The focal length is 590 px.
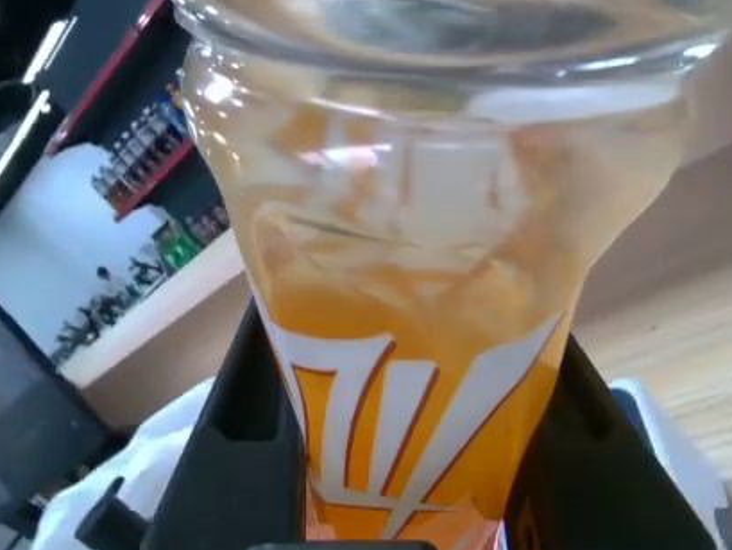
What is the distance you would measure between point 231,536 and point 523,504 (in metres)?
0.040

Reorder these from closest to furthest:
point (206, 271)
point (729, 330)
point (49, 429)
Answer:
point (729, 330)
point (206, 271)
point (49, 429)

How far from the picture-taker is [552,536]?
7.0cm

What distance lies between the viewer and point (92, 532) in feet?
1.096

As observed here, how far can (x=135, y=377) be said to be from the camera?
29.38 inches

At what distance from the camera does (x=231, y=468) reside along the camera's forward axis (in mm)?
75

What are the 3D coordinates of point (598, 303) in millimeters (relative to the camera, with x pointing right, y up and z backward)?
(154, -19, -393)

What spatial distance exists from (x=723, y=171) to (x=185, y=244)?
201.4cm

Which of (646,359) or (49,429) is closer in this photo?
(646,359)

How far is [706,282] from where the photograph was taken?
0.339 meters

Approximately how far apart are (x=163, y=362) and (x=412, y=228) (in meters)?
0.720

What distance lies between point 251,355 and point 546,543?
5.0 cm

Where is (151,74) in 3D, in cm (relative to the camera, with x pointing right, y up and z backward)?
(-74.6, 69.6, -203.0)

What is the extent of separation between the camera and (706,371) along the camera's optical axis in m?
0.294

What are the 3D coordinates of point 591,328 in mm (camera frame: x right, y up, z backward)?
(145, -35, -380)

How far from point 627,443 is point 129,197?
92.59 inches

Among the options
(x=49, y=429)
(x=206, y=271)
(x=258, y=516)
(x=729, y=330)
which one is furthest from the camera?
(x=49, y=429)

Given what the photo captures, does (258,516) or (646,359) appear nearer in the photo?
(258,516)

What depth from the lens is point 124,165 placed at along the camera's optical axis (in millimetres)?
2156

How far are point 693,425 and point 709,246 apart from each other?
0.132m

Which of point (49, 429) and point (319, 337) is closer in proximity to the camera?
point (319, 337)

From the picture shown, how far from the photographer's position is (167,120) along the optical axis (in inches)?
81.45

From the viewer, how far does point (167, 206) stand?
2322 millimetres
